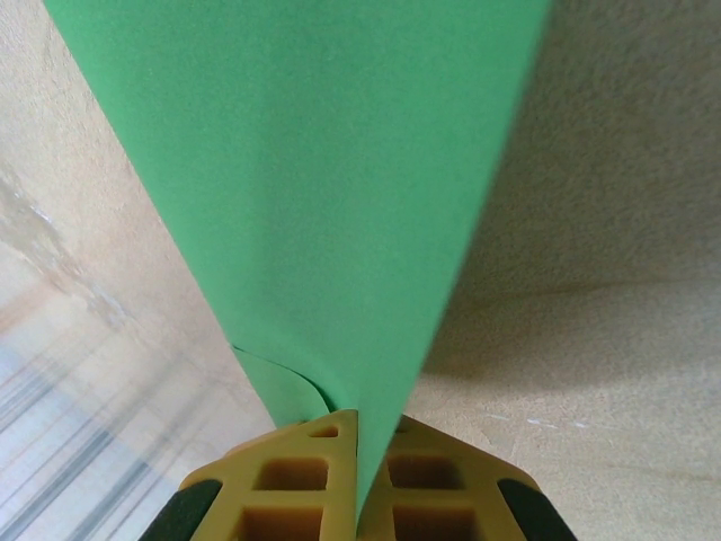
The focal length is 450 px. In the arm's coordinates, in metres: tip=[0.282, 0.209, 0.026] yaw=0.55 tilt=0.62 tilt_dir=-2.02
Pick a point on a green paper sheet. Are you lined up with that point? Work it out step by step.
Green paper sheet: pixel (313, 141)
Spot straight below the gripper: (388, 384)
Gap right in the image ≈ -0.017 m
Gap up in the image ≈ 0.055 m
Image right, in the arm's axes = (cos(yaw), sin(yaw)) = (cos(0.55), sin(0.55)) = (0.853, 0.523)
Image up, in the arm's axes = (-sin(yaw), cos(yaw)) = (-0.523, 0.853)
Move = gap right × image right + gap up × image up = -0.017 × (0.853, 0.523) + 0.055 × (-0.523, 0.853) = (-0.043, 0.038) m
New position = tip + move = (0.282, 0.209) + (-0.043, 0.038) = (0.239, 0.247) m
Length of the move = √((-0.043)² + 0.038²) = 0.057 m
Lined up (within 0.02 m)? 0.057 ≥ 0.02, so no
